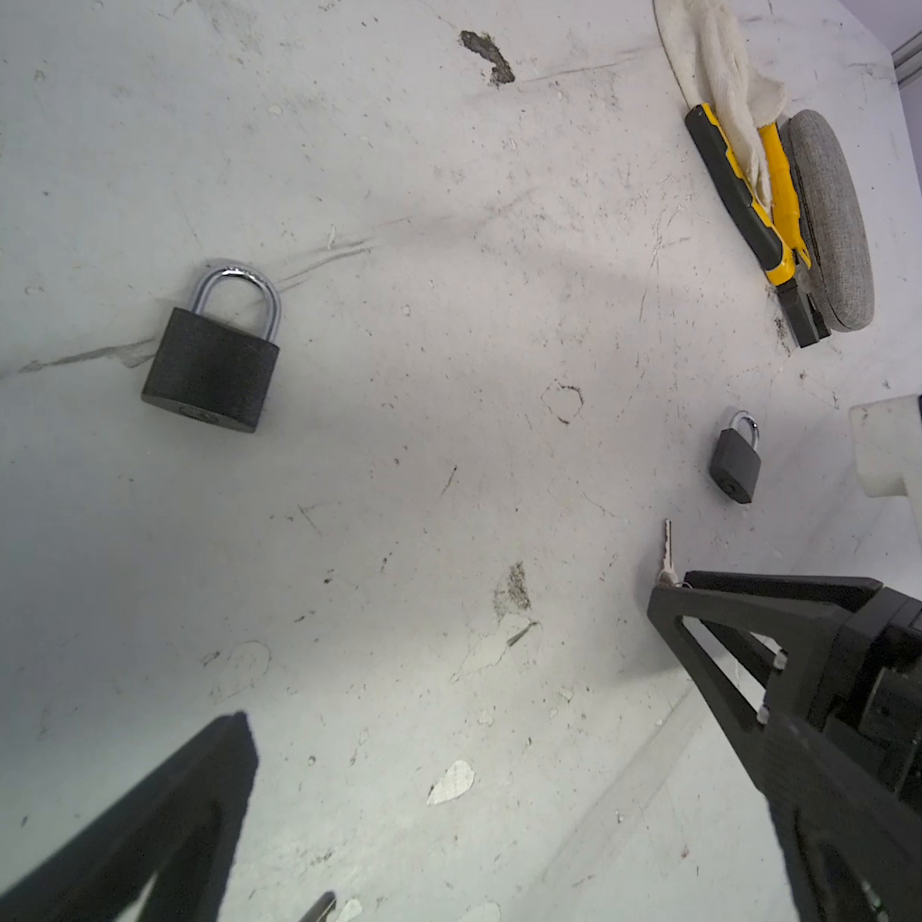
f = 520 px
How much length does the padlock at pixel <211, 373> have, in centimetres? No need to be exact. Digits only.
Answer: 5
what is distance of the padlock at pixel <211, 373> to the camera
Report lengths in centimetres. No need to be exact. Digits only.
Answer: 16
